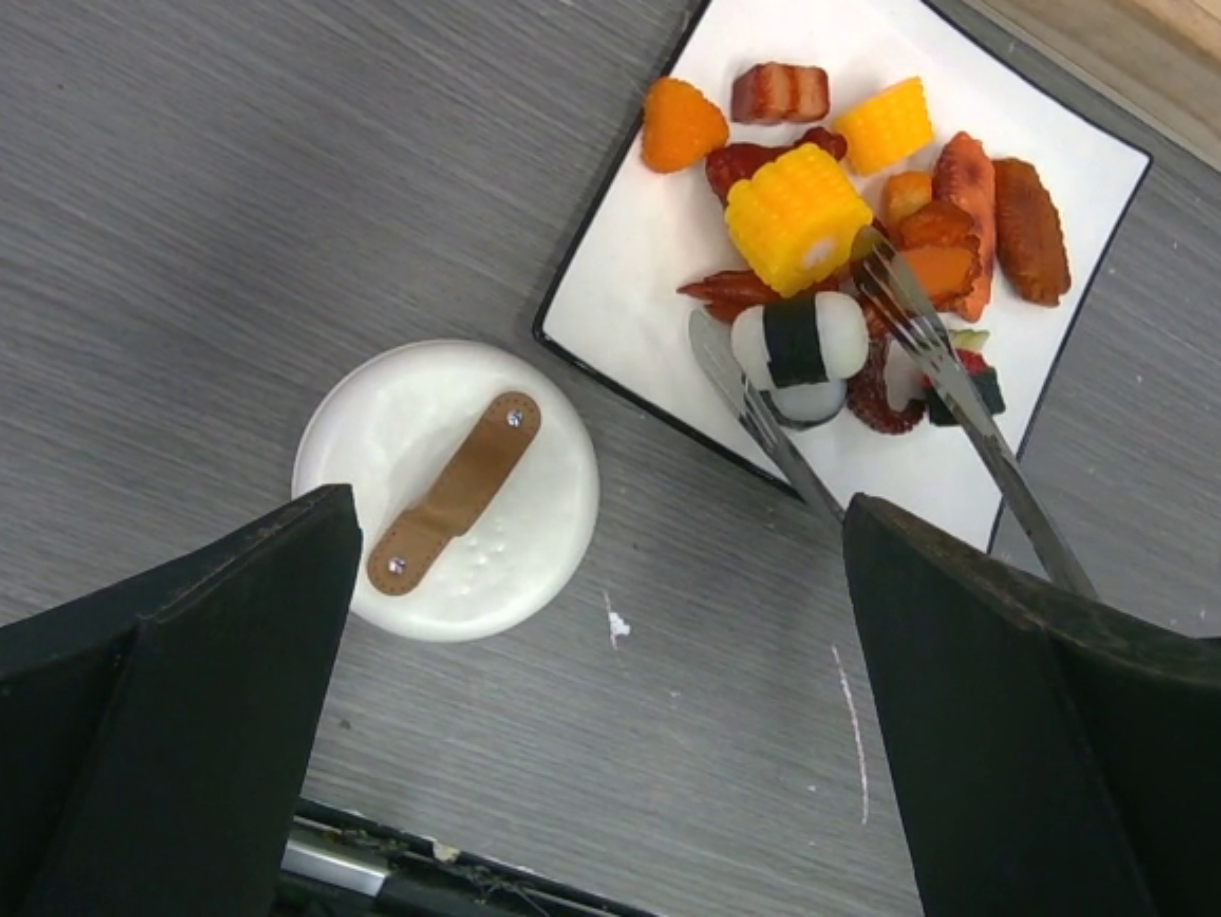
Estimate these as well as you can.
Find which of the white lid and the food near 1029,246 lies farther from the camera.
food

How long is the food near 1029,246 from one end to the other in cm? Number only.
6.3

